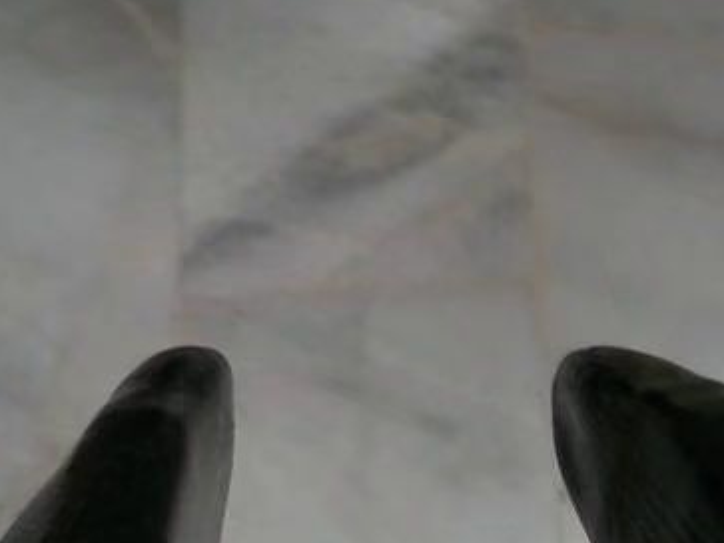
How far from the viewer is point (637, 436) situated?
0.081 meters

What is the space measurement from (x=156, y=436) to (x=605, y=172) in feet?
2.700

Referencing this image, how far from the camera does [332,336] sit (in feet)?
2.372

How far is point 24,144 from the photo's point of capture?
2.555 feet

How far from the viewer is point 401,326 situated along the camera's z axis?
2.406 feet

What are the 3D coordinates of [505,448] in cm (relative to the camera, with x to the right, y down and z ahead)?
(12.2, 15.4, 70.9)

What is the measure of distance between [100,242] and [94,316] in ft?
0.239

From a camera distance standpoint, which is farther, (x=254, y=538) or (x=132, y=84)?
(x=132, y=84)

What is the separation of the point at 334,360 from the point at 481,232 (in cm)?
18.7

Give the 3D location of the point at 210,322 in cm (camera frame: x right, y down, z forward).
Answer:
(-13.8, 4.6, 71.7)

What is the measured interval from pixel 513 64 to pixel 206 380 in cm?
82.8

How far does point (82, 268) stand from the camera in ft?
2.382

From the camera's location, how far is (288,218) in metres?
0.758

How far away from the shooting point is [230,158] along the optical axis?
2.558 feet

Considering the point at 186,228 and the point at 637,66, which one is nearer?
the point at 186,228

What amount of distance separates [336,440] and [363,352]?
8.3 cm

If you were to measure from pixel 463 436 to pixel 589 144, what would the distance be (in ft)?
1.096

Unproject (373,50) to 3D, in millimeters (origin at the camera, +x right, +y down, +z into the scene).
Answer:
(9, -223, 845)

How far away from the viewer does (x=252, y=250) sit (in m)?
0.744

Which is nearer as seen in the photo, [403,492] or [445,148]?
[403,492]

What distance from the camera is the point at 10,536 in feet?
0.206
